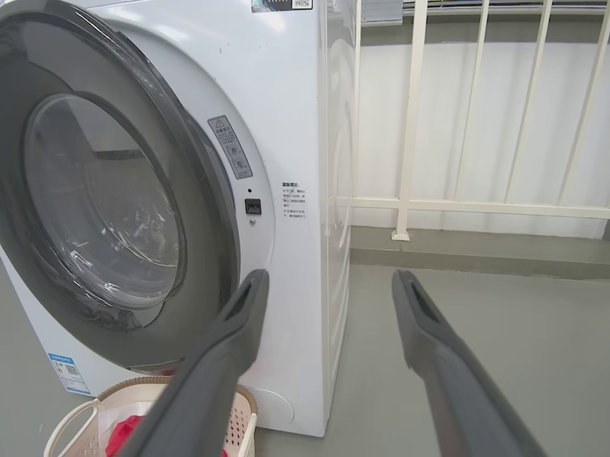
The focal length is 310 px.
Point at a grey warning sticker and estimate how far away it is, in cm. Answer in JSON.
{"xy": [229, 148], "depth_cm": 42.7}
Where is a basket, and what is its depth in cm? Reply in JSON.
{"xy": [105, 397], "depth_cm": 56.8}
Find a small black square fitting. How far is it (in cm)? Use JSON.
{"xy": [253, 206], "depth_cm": 45.4}
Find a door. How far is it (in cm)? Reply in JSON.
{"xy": [99, 196], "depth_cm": 53.8}
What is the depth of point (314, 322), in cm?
49.5
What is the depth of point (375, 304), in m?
1.07
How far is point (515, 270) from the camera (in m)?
1.24
